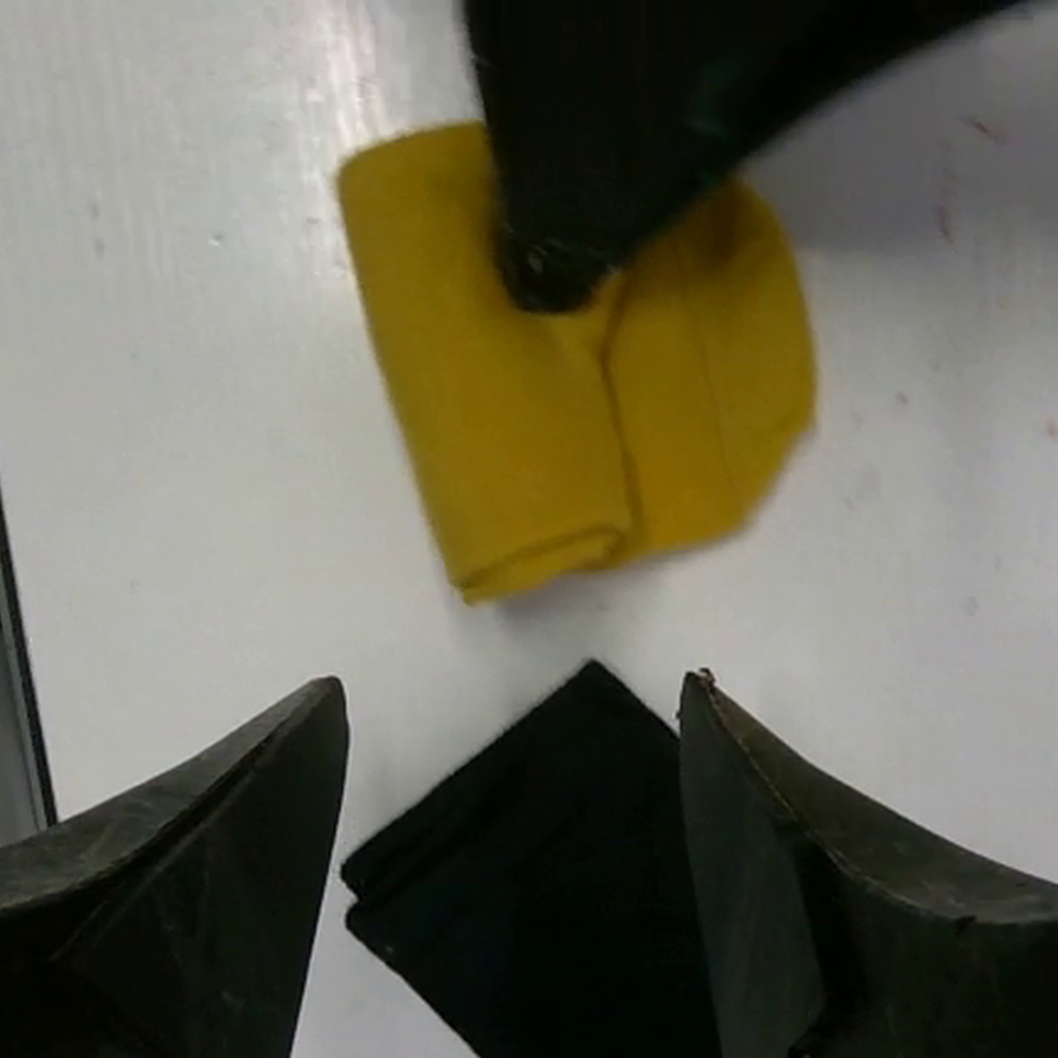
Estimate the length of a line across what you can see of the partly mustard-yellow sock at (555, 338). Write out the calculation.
Real size ≈ 8.5 cm
Edge pixels: (388, 385), (795, 273)
Size in the image = sqrt((795 - 388)^2 + (385 - 273)^2) = 422 px
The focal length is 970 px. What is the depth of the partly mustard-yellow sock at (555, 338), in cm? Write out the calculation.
Distance from the camera = focal length * real size / size in the image = 970 * 8.5 / 422 = 19.5 cm
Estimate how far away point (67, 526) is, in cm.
22.4
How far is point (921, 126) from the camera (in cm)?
19.4
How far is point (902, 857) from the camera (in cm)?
8.1
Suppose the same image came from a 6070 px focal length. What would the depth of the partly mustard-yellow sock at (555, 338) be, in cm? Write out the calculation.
Distance from the camera = focal length * real size / size in the image = 6070 * 8.5 / 422 = 122.3 cm
